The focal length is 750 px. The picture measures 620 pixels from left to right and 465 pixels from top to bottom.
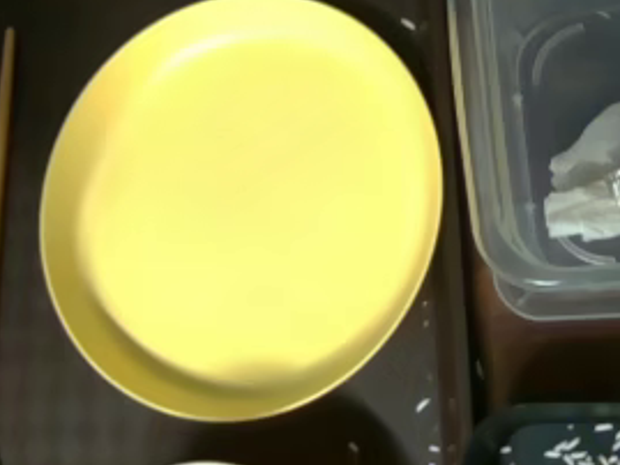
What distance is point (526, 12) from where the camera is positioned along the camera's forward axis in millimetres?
304

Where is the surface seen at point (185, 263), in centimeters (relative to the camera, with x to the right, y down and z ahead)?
(-5.5, 1.4, 34.1)

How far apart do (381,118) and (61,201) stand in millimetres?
153

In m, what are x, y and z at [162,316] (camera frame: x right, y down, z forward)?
(-0.065, 0.037, 0.340)

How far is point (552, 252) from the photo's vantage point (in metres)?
0.286

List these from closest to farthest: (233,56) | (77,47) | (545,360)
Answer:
1. (545,360)
2. (233,56)
3. (77,47)

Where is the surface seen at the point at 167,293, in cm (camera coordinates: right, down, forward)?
(-6.3, 2.7, 34.1)

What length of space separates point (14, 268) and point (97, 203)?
0.056 metres

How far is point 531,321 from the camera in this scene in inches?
11.38

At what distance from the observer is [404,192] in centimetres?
30.9

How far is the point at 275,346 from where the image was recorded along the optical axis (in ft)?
1.049

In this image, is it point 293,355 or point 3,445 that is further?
point 3,445

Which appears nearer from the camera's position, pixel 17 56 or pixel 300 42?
pixel 300 42

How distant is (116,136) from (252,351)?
0.122 meters

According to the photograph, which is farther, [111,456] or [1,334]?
[1,334]

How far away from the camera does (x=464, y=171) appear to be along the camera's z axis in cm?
30.4

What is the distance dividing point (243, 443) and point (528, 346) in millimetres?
125

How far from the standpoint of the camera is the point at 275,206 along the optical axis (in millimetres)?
331

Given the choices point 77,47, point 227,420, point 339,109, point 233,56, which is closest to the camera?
point 227,420

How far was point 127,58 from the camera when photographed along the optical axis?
352mm

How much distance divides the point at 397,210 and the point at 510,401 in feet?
0.289

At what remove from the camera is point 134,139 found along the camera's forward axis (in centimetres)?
35.8

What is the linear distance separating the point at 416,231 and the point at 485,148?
0.044 m
